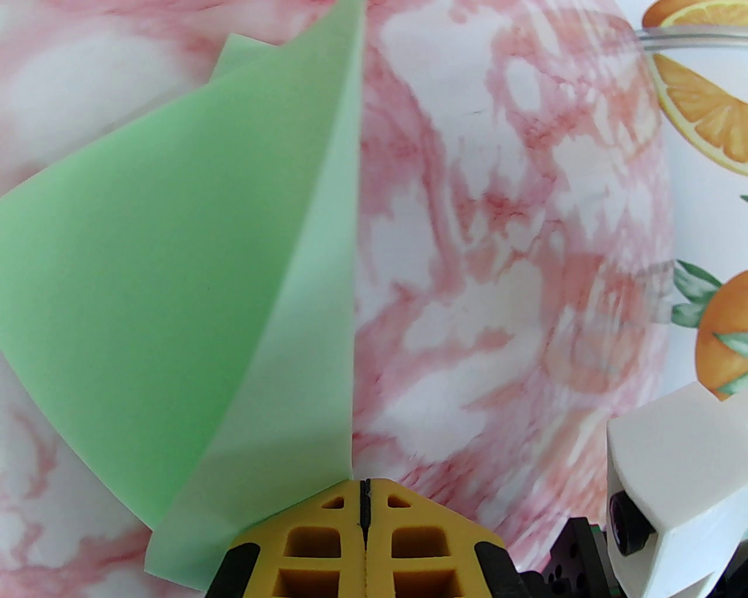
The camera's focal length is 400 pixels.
Which way, up or down in its own camera frame, should the end effector shift to point directly at the folded pale green paper at [175, 263]?
up
How far is the folded pale green paper at [175, 263] laterally from where the fingertips are? Roughly is fine.
left: 3 cm
